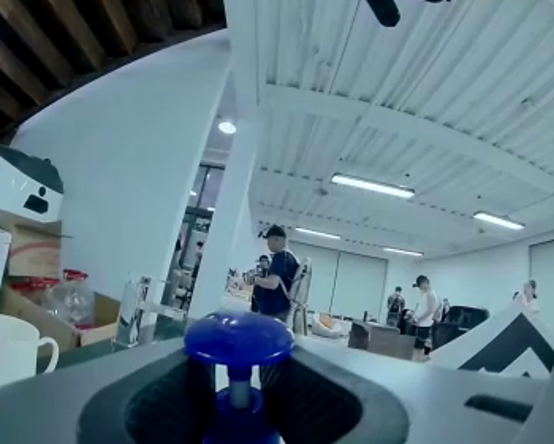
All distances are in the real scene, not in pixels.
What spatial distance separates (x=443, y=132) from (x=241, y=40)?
217.8 centimetres

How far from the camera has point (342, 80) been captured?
78.97 inches

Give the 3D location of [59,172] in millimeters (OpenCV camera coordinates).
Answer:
(-1413, -335, 1163)

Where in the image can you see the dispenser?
[236,409]

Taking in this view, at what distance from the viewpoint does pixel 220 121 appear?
10.935ft

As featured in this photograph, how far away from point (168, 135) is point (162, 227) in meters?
0.589

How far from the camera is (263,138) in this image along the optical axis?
3129 mm

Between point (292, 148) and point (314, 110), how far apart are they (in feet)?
3.470

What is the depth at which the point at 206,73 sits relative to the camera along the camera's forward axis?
1.488m

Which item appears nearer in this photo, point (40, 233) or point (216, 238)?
point (40, 233)

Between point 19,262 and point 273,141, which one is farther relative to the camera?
point 273,141

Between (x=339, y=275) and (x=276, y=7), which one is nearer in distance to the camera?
(x=276, y=7)

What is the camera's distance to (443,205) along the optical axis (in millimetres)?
3969

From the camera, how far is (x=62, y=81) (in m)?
1.139

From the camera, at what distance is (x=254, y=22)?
133.0 centimetres

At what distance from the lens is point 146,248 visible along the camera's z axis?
116.3 centimetres

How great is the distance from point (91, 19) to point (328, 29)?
168.4 cm

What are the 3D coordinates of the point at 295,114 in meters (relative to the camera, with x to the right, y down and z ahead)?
(0.227, -1.194, 2.572)
